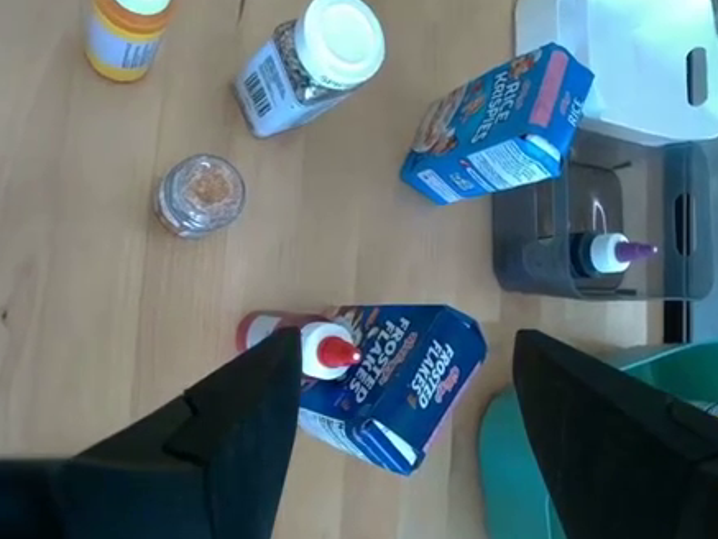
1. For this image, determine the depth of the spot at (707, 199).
About 488 mm.
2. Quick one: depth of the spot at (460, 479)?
Its depth is about 418 mm.
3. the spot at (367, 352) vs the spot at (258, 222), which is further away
The spot at (258, 222), I'd say.
